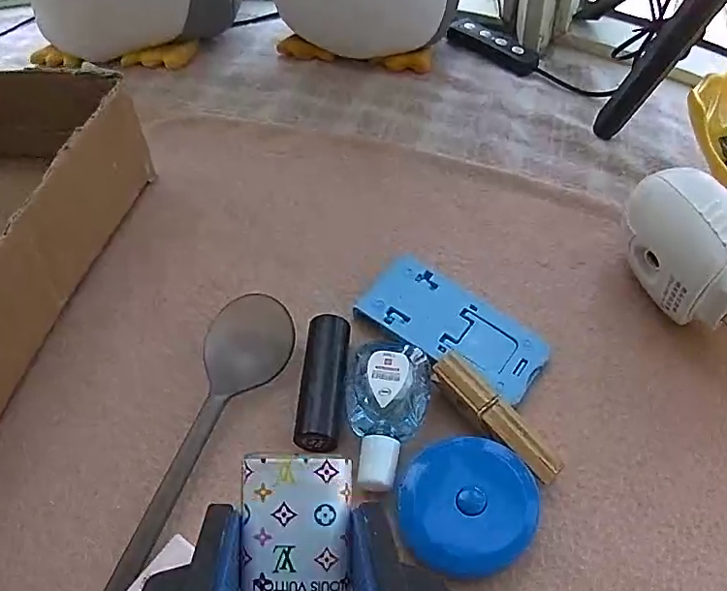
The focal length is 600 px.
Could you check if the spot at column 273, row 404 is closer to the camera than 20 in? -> yes
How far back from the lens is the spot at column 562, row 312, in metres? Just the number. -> 0.254
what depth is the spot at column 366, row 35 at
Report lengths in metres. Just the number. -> 0.360
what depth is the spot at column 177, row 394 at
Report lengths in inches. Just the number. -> 9.0
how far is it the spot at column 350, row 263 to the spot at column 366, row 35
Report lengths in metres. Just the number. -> 0.178
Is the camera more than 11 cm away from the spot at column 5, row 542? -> yes
